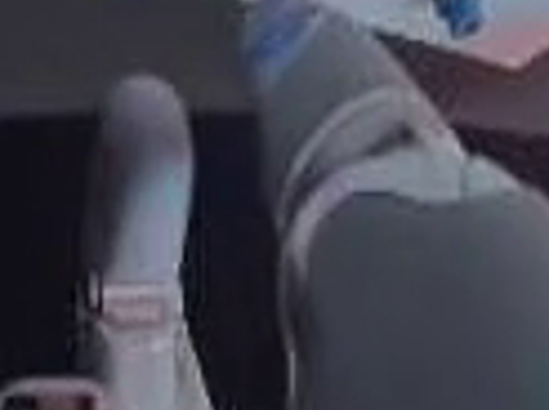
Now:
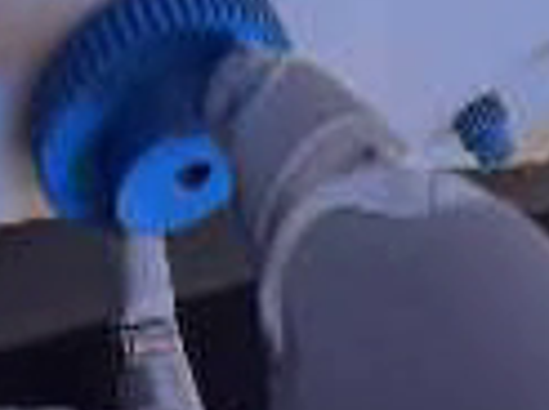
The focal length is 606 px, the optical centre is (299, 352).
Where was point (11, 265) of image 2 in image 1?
[14, 17]
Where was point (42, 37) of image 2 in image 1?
out of view
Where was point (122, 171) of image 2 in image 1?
out of view
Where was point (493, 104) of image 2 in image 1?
out of view
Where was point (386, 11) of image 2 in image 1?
out of view
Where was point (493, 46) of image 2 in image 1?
out of view
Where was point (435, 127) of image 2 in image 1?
out of view
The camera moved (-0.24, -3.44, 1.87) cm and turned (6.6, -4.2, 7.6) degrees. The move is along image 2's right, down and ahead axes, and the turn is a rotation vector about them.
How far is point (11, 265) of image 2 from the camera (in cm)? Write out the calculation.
Match in image 1: (14, 17)
Lens distortion: too large to triangulate
Estimated depth ≈ 17.4 cm
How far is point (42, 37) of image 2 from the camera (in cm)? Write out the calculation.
Match in image 1: out of view, so can't triangulate
Estimated depth ≈ 10.0 cm
